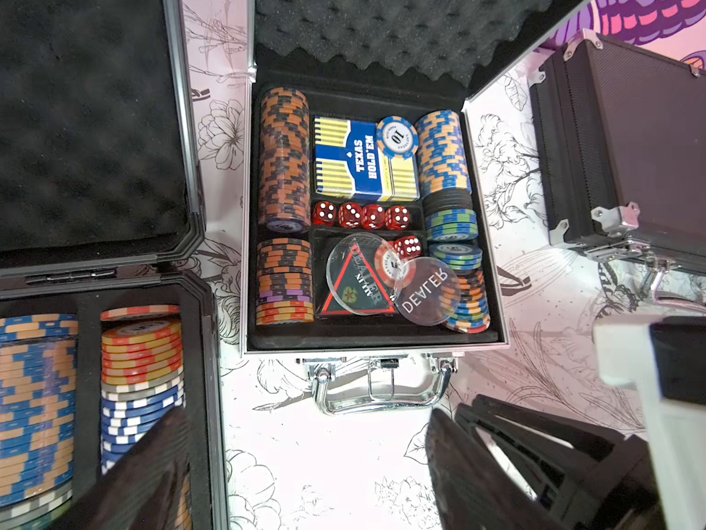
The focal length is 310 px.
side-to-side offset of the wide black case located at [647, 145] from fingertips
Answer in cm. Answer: Right by 31.5 cm
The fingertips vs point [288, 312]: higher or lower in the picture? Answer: Lower
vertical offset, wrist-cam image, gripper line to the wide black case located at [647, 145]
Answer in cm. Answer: Up by 4.3 cm
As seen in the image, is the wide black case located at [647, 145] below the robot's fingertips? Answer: No
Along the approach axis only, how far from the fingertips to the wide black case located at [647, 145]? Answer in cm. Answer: 23.2 cm
